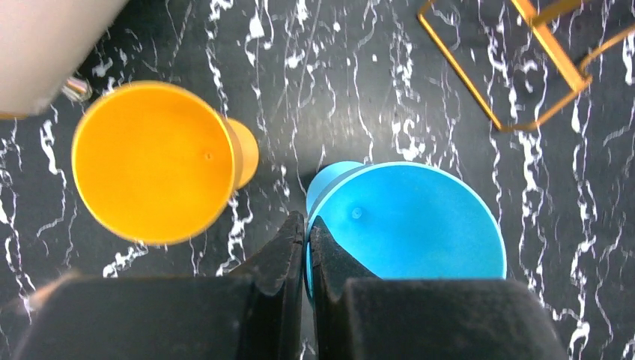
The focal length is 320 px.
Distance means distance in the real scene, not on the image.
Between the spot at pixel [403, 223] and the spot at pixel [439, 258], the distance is 2.6 cm.
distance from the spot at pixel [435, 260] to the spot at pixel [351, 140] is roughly 19.8 cm
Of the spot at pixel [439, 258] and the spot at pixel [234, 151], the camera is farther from the spot at pixel [234, 151].
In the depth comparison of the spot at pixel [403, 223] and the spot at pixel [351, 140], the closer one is the spot at pixel [403, 223].
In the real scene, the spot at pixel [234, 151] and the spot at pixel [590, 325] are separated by 44.6 cm, point to point.
